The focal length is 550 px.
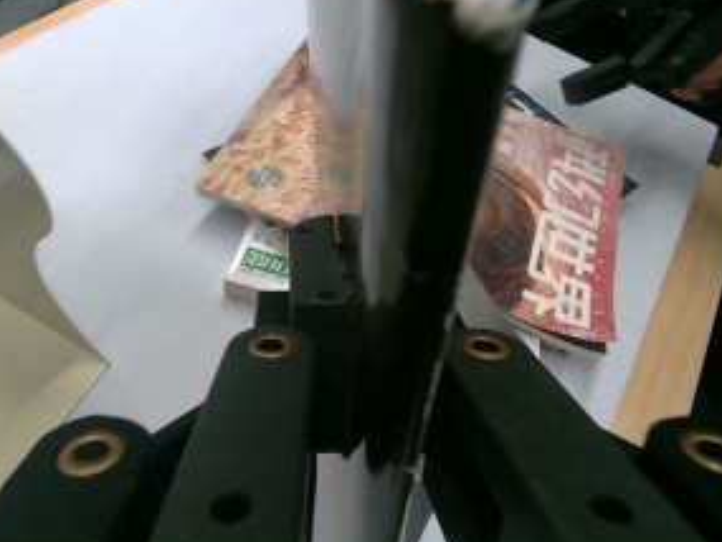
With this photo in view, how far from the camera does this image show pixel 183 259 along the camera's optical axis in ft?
1.09

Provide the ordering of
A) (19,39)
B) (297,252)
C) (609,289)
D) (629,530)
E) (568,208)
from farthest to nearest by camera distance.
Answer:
(19,39), (568,208), (609,289), (297,252), (629,530)

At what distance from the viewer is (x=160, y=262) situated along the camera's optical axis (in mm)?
329

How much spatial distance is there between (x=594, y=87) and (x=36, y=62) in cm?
41.3

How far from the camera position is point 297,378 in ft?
0.23

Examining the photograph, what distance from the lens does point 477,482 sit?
0.226 feet

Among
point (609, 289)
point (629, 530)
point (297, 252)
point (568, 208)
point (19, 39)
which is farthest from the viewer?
point (19, 39)

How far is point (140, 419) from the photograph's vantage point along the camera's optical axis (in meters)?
0.27

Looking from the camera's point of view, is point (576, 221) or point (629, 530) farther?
point (576, 221)

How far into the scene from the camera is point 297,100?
38.9 cm

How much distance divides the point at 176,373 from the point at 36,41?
0.32m

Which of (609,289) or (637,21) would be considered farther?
(637,21)

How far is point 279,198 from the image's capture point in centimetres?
33.3

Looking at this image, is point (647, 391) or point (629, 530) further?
point (647, 391)

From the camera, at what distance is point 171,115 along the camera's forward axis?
40.1cm

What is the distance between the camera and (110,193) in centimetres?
35.0

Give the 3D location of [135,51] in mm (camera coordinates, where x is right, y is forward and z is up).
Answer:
(-185, 434, 180)

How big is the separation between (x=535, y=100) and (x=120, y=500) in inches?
20.19

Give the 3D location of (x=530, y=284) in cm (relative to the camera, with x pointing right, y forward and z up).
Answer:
(10.0, 33.6, -0.8)

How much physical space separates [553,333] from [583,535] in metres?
0.29

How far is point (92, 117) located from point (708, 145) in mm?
516

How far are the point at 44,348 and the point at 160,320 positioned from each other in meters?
0.06

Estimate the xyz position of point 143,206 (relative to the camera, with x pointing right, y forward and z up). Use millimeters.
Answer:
(-143, 349, 43)
